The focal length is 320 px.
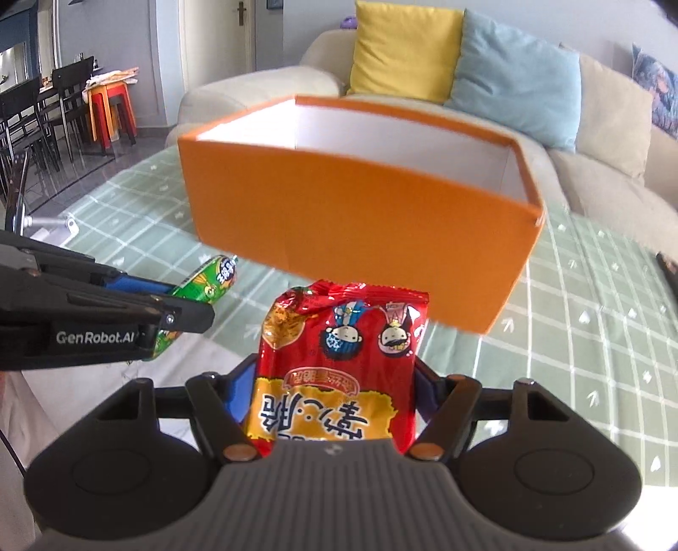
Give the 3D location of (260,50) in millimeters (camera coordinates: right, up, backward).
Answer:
(-675, 2134, -2229)

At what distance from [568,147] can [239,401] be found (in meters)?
1.050

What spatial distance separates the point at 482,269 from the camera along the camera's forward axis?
0.198m

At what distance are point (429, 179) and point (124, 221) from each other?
37.4cm

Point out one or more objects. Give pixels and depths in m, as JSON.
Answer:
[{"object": "red packet", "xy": [339, 364], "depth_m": 0.121}]

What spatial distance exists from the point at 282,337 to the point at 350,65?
125.6cm

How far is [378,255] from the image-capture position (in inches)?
8.96

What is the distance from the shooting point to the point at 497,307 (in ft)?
0.693

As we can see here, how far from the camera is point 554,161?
0.652 metres

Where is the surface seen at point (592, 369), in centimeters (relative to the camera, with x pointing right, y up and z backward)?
(23.0, -7.4, -20.7)

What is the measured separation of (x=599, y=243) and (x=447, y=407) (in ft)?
1.598

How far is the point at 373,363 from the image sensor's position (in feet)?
0.392

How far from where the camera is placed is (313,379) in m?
0.118

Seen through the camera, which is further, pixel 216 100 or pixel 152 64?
pixel 152 64

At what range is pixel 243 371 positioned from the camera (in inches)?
4.36

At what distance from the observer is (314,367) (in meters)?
0.121

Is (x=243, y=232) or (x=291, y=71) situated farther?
(x=291, y=71)

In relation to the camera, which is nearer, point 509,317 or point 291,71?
point 509,317
